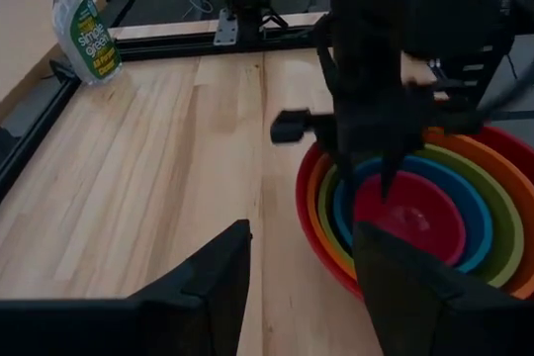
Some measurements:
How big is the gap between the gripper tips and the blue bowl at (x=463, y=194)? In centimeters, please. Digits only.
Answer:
30.7
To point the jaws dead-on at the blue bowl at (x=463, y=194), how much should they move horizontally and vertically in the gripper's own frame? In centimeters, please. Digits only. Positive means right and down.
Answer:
[19.0, 7.8]
